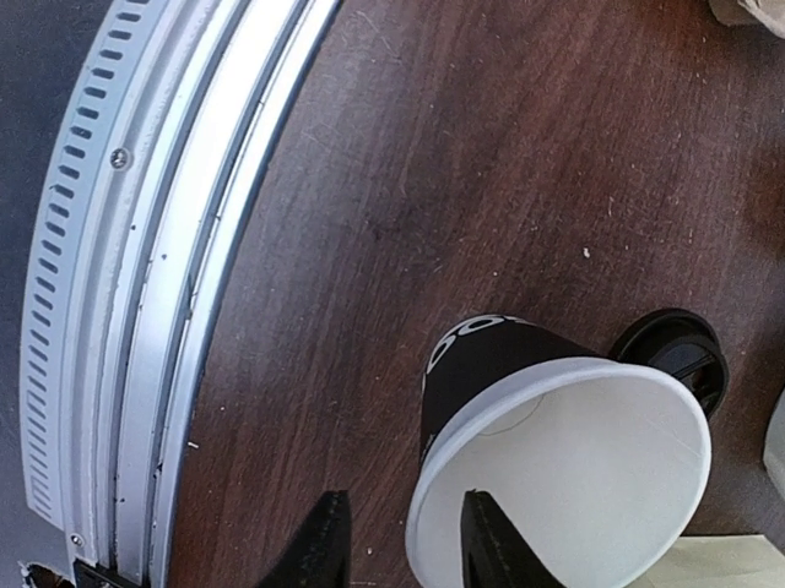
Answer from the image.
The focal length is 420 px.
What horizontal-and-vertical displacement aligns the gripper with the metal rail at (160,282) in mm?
120 left, 17 up
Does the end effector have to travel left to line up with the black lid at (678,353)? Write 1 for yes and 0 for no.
0
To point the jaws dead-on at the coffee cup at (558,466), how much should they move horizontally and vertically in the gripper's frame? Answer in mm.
58 right, 29 down
